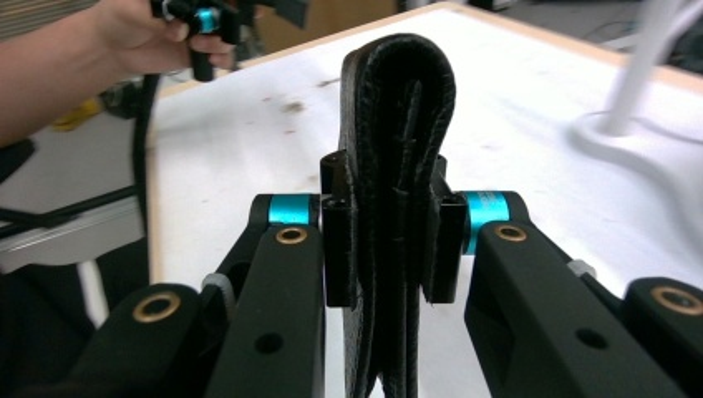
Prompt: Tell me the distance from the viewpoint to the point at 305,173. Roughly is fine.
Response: 34 cm

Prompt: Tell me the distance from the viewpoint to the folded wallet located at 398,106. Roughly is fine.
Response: 9 cm

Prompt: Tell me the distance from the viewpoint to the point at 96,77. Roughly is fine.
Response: 36 cm

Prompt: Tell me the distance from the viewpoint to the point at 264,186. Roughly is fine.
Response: 34 cm

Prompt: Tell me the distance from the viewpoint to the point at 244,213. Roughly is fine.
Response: 31 cm

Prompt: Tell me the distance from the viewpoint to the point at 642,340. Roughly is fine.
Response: 6 cm

